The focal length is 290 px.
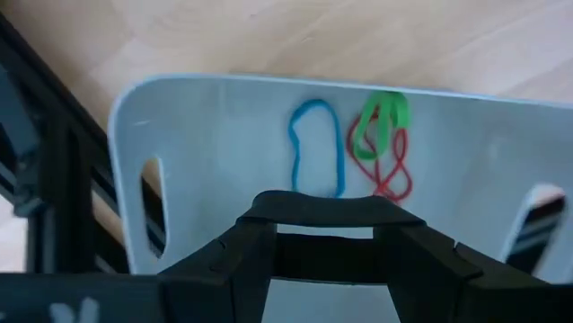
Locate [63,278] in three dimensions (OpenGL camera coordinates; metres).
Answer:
(-0.027, -0.014, -0.035)

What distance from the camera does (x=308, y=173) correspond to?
199mm

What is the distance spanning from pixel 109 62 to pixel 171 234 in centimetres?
10.9

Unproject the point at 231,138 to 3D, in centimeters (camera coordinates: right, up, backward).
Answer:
(-3.6, 1.5, -19.0)

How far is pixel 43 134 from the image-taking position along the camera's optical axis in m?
0.159

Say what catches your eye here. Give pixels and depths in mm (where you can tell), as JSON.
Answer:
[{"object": "blue band", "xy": [315, 148]}, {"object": "bin", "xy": [224, 126], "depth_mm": 187}]

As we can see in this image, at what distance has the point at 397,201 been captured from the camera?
0.672 ft

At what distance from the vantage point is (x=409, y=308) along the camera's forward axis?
7.7cm

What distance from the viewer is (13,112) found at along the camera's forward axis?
15.8cm

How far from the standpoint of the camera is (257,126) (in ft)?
0.613

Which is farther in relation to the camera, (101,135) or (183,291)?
(101,135)

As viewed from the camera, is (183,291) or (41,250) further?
(41,250)

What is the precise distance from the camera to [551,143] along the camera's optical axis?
13.0 cm

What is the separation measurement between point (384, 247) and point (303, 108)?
11.0 cm

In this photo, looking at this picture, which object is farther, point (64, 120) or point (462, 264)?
point (64, 120)

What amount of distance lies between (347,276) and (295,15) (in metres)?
0.138

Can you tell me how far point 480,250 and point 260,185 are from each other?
0.144 m

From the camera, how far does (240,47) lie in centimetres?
16.9
